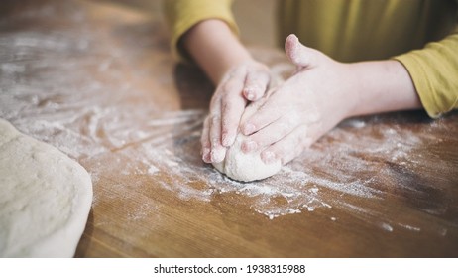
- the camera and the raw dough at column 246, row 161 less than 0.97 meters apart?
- Yes
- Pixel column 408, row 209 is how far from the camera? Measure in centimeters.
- Roughly 57.0 centimeters.
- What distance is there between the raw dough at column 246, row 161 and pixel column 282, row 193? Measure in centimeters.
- The distance is about 5.0 centimeters.
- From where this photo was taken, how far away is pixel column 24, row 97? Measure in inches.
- 30.3 inches from the camera.
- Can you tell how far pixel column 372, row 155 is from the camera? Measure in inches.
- It's roughly 25.5 inches from the lens.
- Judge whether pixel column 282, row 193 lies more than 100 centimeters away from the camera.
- No
